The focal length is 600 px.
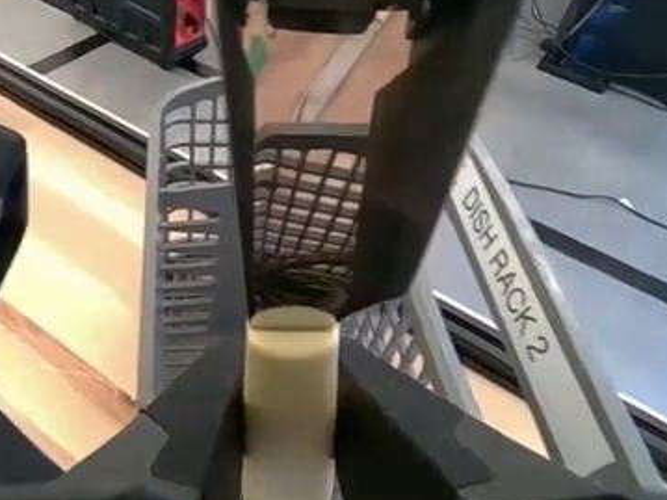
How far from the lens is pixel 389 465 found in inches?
3.03

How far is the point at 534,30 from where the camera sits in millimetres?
2392

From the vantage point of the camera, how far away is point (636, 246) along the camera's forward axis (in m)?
1.66

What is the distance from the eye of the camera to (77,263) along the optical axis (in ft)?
1.23

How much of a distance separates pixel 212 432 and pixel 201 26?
6.148 ft

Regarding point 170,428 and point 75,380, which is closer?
point 170,428

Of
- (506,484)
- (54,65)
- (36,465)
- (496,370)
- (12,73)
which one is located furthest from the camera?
(54,65)

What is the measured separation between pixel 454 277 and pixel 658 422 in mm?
1114

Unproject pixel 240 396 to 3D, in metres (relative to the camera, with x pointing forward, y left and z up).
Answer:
(0.083, 0.013, -0.020)

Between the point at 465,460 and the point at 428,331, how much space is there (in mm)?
159

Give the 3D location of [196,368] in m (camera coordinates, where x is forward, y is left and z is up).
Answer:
(0.087, 0.020, -0.018)

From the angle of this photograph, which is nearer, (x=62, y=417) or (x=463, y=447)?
(x=463, y=447)

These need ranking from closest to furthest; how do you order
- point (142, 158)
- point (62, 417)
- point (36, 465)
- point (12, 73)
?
1. point (36, 465)
2. point (62, 417)
3. point (142, 158)
4. point (12, 73)

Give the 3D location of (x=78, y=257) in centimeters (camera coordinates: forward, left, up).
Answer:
(37.6, 16.6, -0.5)

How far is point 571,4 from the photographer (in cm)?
215.6

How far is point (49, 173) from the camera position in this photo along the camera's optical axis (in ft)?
1.39

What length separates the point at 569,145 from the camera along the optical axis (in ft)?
6.29

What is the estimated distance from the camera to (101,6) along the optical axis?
179.1 centimetres

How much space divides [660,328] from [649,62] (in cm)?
103.3

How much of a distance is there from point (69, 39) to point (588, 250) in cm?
160.6

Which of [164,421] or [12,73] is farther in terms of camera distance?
[12,73]

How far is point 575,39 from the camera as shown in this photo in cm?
216.2
